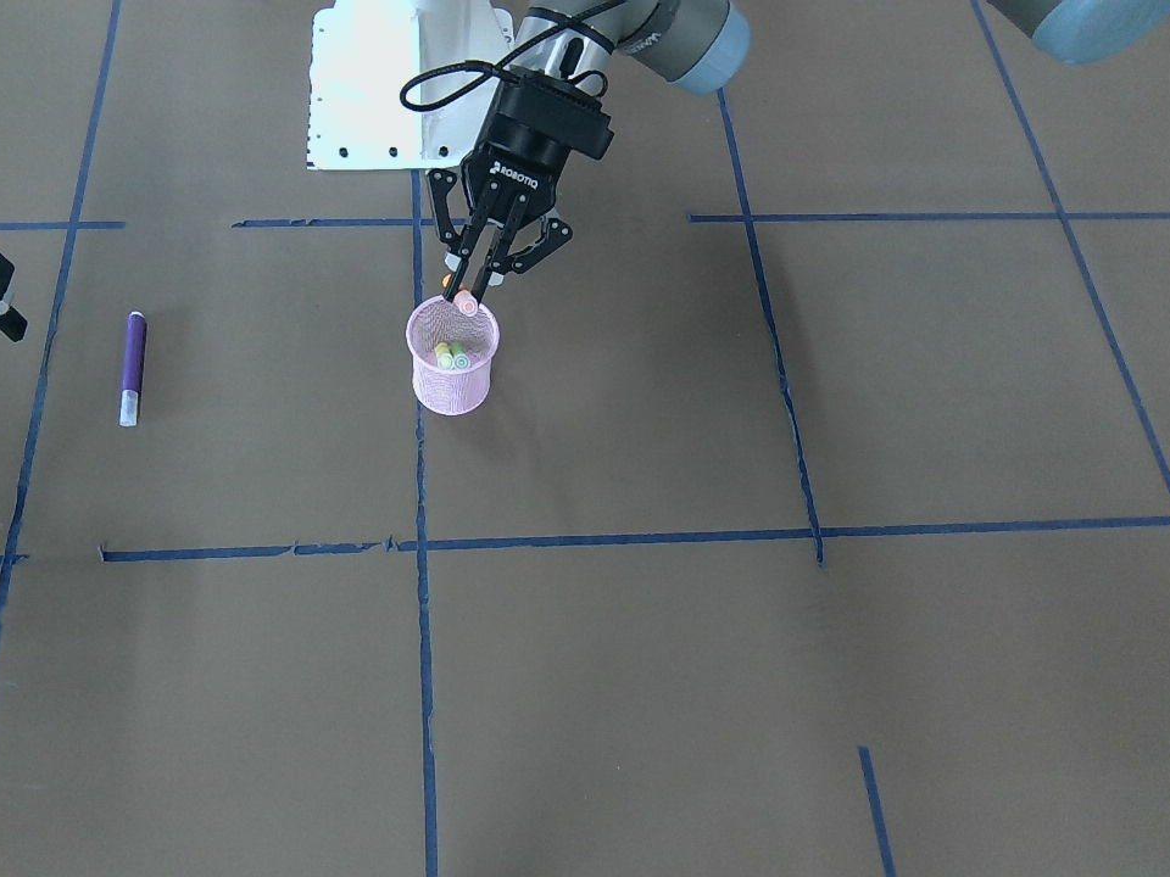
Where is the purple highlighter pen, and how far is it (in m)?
(135, 338), 0.908 m
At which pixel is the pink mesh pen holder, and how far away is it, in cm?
(452, 363), 80.5 cm
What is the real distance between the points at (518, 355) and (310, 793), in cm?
48.7
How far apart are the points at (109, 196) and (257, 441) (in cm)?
37.2
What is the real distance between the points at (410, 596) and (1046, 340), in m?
0.784
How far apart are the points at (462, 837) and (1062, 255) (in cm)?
95.9
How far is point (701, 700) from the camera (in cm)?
78.4
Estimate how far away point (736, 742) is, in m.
0.770
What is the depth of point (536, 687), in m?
0.783
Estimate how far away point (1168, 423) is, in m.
0.928
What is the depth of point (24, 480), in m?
0.844
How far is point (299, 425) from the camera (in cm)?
88.2
